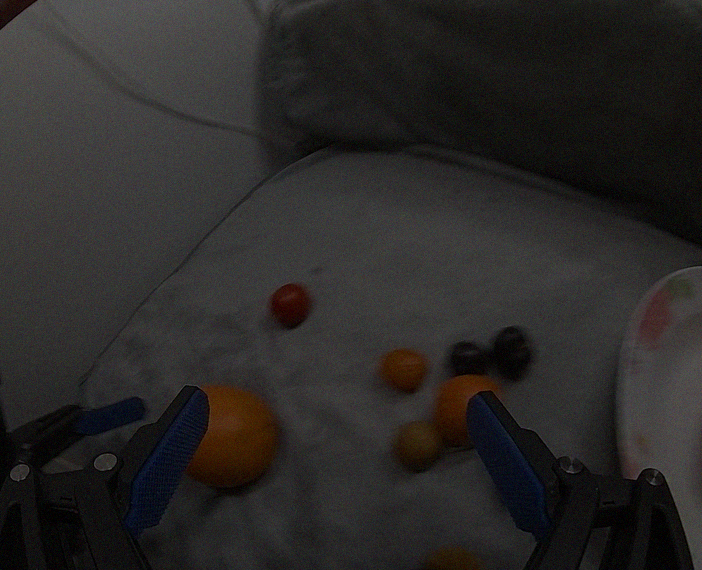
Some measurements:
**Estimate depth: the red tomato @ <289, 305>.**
approx. 25 cm

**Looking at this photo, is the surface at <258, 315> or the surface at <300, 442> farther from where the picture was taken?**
the surface at <258, 315>

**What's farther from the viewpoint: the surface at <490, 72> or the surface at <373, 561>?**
the surface at <490, 72>

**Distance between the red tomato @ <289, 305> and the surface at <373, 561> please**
approx. 18 cm

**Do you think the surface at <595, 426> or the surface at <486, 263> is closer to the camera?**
the surface at <595, 426>

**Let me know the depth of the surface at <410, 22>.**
approx. 22 cm

